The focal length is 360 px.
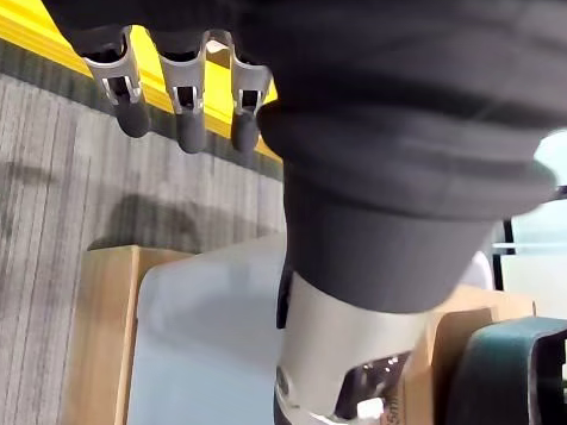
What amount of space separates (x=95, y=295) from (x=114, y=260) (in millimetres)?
67

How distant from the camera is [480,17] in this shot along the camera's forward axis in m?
0.046

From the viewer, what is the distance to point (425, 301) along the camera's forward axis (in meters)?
0.072

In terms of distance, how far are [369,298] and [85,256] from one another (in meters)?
0.624

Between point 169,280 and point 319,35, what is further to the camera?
point 169,280

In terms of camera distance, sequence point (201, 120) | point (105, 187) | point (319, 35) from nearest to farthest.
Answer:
point (319, 35)
point (201, 120)
point (105, 187)

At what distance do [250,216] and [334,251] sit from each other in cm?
79.2

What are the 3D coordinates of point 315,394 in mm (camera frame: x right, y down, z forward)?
(7, 41, 84)

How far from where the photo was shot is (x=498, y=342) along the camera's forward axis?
222mm

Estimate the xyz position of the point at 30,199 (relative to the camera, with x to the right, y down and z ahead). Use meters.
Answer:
(-0.393, -0.020, 0.536)

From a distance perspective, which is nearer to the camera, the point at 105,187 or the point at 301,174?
the point at 301,174

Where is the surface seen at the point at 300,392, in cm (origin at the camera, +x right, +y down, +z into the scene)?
(0.4, 4.2, 8.6)

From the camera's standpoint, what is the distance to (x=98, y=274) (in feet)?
1.963

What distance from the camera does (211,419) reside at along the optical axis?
1.235 ft

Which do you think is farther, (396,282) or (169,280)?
(169,280)

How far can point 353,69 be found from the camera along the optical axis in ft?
0.170

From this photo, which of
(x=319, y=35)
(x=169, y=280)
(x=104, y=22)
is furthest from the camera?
(x=169, y=280)

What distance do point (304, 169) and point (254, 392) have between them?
32.0 centimetres

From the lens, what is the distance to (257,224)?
2.851ft

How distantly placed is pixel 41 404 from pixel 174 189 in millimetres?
405

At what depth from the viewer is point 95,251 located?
1.970 ft

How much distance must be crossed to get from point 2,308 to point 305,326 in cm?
59.6

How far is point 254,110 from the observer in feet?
0.501
